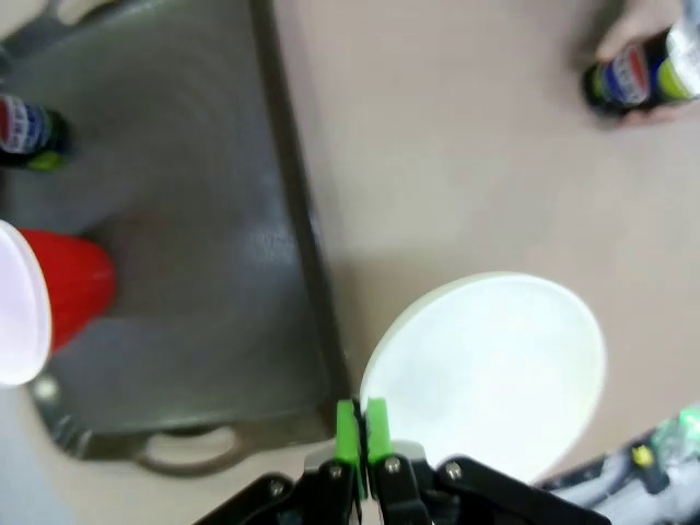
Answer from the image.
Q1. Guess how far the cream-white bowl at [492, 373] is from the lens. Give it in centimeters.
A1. Close to 15.4cm.

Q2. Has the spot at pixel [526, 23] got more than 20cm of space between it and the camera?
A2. yes

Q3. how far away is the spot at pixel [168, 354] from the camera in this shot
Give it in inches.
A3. I'd say 11.0in.

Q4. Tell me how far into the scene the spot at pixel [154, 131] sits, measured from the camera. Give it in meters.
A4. 0.251m, roughly.

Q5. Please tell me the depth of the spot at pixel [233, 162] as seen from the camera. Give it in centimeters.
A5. Roughly 25.9cm from the viewpoint.

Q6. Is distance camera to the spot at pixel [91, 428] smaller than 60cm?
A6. yes

